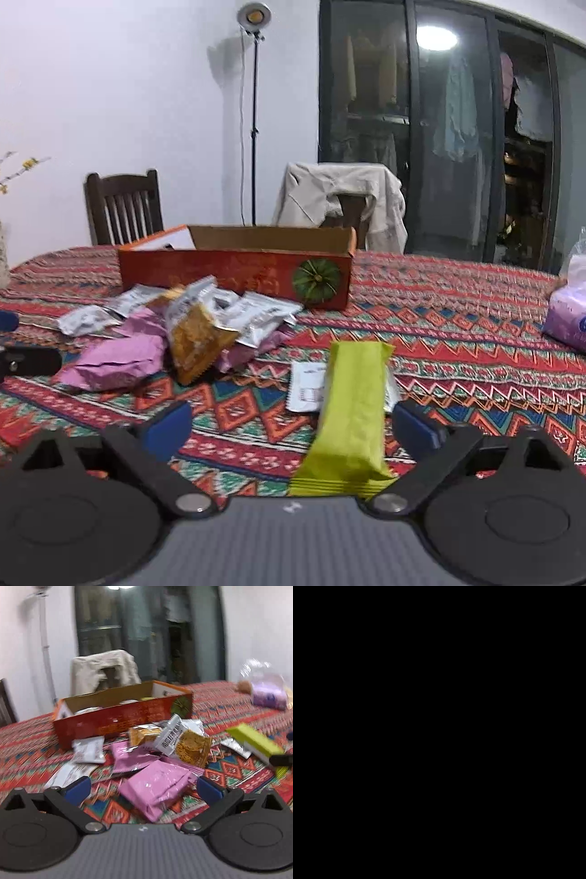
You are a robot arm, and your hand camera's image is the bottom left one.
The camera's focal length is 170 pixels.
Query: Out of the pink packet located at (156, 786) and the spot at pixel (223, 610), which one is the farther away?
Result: spot at pixel (223, 610)
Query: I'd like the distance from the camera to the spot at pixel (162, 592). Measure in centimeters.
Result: 167.7
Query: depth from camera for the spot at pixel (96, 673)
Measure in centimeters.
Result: 118.5
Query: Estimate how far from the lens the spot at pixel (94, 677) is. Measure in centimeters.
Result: 118.6
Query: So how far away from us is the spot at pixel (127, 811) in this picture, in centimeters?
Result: 18.1
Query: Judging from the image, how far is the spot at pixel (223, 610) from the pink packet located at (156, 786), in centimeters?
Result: 306.4
